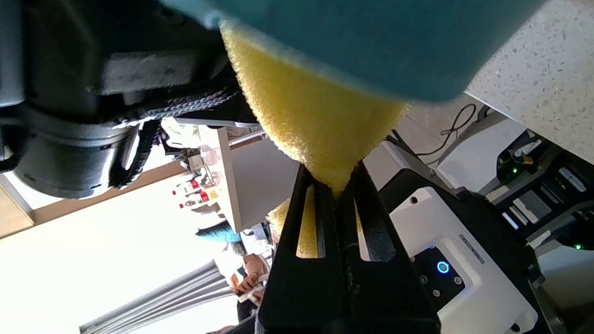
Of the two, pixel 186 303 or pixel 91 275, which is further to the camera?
pixel 186 303

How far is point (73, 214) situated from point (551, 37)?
366.5cm

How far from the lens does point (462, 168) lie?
1.111 m

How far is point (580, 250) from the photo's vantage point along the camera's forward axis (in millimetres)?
862

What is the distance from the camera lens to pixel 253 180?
1789 millimetres

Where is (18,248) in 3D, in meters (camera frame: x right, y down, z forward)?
(-2.427, 0.713, 2.925)

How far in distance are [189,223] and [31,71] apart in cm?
378.5

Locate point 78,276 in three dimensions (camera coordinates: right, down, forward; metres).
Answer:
(-2.136, 1.073, 3.270)

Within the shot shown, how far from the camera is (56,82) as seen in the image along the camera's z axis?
120 mm

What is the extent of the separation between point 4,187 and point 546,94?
359.4 centimetres

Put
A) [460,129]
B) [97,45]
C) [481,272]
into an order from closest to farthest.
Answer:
[97,45], [481,272], [460,129]

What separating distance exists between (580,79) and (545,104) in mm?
29

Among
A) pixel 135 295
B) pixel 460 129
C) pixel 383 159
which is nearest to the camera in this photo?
pixel 383 159

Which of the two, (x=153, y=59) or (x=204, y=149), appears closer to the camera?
(x=153, y=59)

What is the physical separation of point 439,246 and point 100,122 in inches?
14.45

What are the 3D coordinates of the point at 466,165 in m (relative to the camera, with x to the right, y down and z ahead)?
(0.552, -0.006, 1.092)

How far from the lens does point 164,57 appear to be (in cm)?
9.6

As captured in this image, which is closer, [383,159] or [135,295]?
[383,159]

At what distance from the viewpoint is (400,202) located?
0.449 meters

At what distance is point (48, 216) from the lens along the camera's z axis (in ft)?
9.969

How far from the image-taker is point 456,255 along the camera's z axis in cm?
37.8

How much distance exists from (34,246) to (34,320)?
845 mm

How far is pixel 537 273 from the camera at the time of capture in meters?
0.461
